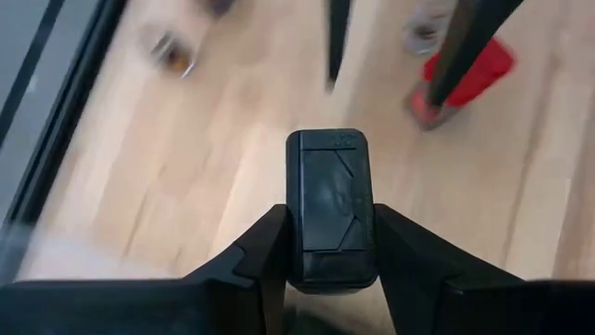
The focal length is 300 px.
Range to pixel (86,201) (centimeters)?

34.0 cm

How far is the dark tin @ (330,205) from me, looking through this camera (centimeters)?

9.9 cm

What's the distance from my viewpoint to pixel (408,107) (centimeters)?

31.0 cm

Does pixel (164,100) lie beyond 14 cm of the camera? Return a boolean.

true

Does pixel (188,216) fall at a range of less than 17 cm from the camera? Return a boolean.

false

